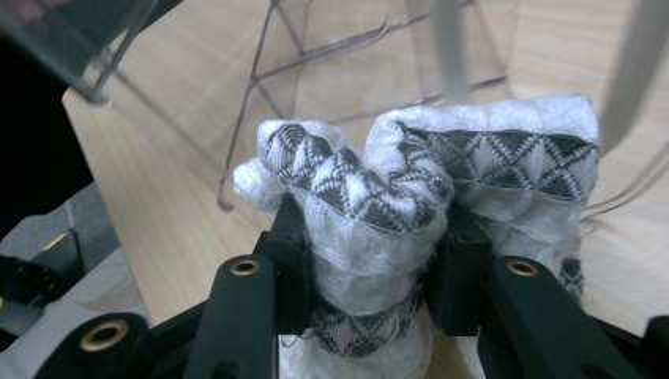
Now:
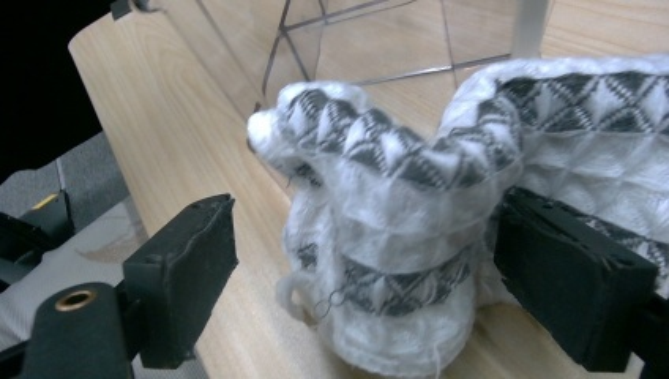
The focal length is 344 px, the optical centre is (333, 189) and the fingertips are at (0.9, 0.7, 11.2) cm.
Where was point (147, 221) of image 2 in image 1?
[137, 273]
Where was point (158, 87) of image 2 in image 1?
[147, 139]
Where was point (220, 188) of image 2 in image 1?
[206, 236]
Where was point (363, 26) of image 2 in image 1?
[340, 62]
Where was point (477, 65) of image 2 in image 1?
[449, 97]
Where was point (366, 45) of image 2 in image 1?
[343, 81]
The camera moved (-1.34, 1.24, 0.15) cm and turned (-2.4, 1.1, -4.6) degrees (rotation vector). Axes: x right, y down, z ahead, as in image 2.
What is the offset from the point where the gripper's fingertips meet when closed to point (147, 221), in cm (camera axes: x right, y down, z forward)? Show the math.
In image 1: (137, 273)
Lens distortion: small
Corrected for the turn = (137, 273) rotated by (2.4, -1.1, 4.6) degrees = (124, 243)
Parallax in x = 124 - 147 = -23 px
Pixels from centre = 124 - 333 = -209 px
Depth = (focal length * move right - pixels from centre * move ahead) / parallax = (344 * (-1.34) - (-209) * 0.15) / (-23) = (-460.96 - (-31.35)) / (-23) = -429.61 / (-23) = 18.7 cm
Right of the camera = (x - centre x) * depth / focal length = (147 - 333) * 18.7 / 344 = -10.1 cm
Down from the camera = (y - centre y) * depth / focal length = (221 - 189) * 18.7 / 344 = 1.7 cm
From the fingertips = (right, down, depth) - fingertips = (-10.1, 1.7, 18.7) - (0.9, 0.7, 11.2) = (-11.0, 1.0, 7.5) cm
Is that point where the fingertips would close? no
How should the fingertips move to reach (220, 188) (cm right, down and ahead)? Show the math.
In image 1: (206, 236)
Lens distortion: small
Corrected for the turn = (206, 236) rotated by (2.4, -1.1, 4.6) degrees = (196, 211)
Parallax in x = 196 - 220 = -24 px
Pixels from centre = 196 - 333 = -137 px
Depth = (focal length * move right - pixels from centre * move ahead) / parallax = (344 * (-1.34) - (-137) * 0.15) / (-24) = (-460.96 - (-20.55)) / (-24) = -440.41 / (-24) = 18.4 cm
Right of the camera = (x - centre x) * depth / focal length = (220 - 333) * 18.4 / 344 = -6.0 cm
Down from the camera = (y - centre y) * depth / focal length = (188 - 189) * 18.4 / 344 = -0.1 cm
From the fingertips = (right, down, depth) - fingertips = (-6.0, -0.1, 18.4) - (0.9, 0.7, 11.2) = (-6.9, -0.8, 7.2) cm
Is that point where the fingertips would close? no
